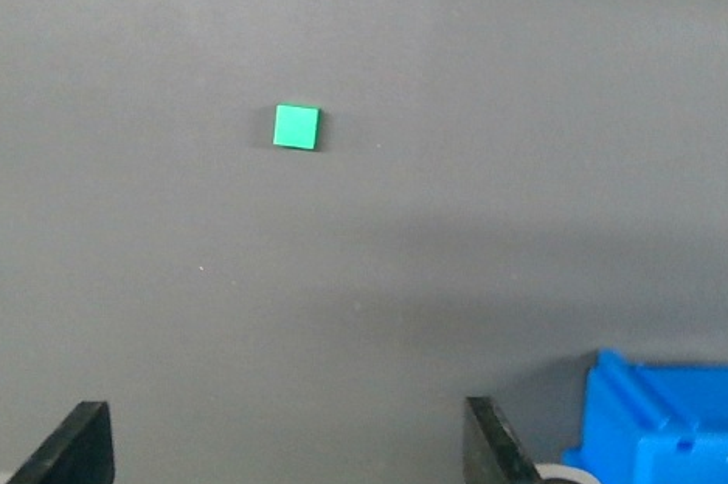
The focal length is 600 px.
> Should the operator aim the camera further right or left to push the blue bin at (703, 428) out of the frame sooner?
Left
> If the blue bin at (703, 428) were pushed a little toward the right edge of the frame, would it get farther from the centre?
Yes
